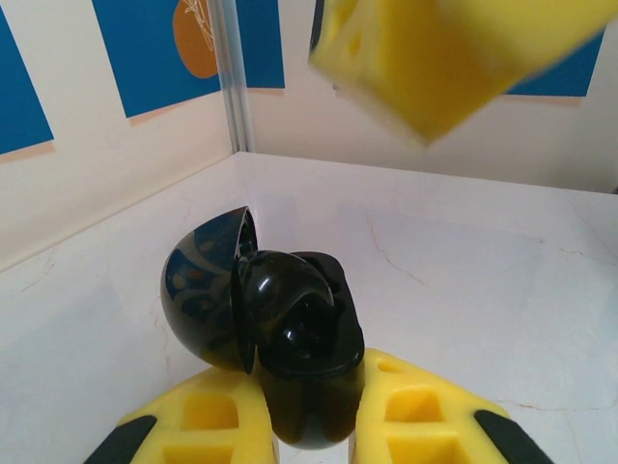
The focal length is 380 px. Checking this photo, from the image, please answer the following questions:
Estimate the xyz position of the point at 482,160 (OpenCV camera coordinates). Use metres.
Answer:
(0.307, -0.122, 0.672)

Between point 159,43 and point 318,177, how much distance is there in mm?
363

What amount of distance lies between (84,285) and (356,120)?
0.549m

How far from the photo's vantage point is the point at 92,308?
39.9 centimetres

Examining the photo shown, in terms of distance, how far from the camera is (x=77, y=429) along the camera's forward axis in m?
0.278

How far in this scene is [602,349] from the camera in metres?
0.311

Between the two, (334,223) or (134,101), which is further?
(134,101)

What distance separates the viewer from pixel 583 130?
1.922 ft

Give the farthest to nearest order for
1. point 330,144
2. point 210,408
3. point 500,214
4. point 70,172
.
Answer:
point 330,144 > point 70,172 > point 500,214 > point 210,408

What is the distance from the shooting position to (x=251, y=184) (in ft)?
2.215

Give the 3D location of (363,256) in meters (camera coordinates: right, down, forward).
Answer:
(0.064, 0.032, 0.456)

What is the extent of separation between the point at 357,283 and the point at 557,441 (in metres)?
0.212

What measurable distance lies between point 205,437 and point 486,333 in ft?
1.087

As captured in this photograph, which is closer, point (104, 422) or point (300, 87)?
point (104, 422)

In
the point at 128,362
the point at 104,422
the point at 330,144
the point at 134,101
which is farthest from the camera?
the point at 330,144

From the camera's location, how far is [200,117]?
77.7 cm

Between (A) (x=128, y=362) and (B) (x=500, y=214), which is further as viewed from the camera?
(B) (x=500, y=214)

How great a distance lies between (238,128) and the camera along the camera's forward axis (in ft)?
2.827

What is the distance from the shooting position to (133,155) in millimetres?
654

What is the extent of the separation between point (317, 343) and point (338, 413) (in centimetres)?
1.5

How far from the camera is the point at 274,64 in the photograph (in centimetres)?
77.6

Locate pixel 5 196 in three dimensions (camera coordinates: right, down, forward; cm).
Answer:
(-39.9, -4.3, 49.2)
